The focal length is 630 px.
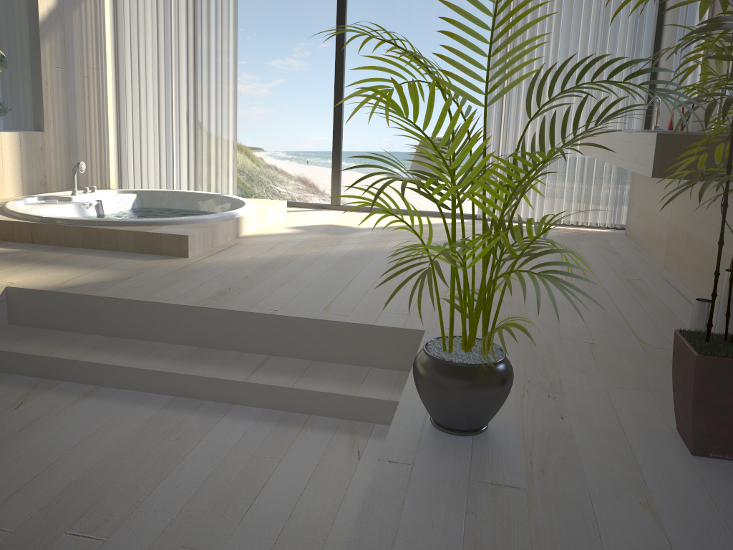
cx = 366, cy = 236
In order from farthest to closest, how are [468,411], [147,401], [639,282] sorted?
[639,282] → [147,401] → [468,411]

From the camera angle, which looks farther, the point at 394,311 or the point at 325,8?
the point at 325,8

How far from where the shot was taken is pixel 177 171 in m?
5.65

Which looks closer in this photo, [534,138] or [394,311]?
[534,138]

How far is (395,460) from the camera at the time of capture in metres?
1.48

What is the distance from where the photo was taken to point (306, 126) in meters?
15.3

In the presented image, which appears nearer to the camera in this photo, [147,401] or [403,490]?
[403,490]

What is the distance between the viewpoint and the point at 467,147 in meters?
1.42

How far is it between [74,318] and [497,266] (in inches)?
77.5

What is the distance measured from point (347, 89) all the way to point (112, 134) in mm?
10053

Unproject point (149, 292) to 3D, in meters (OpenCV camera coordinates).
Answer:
(-0.95, 0.24, 2.76)

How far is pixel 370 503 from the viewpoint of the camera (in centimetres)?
131

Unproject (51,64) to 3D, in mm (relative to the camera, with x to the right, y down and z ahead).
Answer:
(-2432, -1336, 4898)

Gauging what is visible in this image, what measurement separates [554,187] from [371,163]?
10.8m

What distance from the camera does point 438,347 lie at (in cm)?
163

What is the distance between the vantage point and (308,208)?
18.1 feet

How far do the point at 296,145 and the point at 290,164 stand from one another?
1.54 ft

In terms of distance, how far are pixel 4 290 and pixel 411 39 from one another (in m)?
13.5

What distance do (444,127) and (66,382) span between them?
535 inches

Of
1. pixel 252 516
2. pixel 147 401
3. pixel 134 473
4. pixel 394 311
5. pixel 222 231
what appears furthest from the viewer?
pixel 222 231

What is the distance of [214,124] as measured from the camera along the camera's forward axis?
5.52 meters

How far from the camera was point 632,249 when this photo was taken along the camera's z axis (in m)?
4.25

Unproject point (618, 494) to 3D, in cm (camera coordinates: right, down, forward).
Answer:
(55, 56, 138)
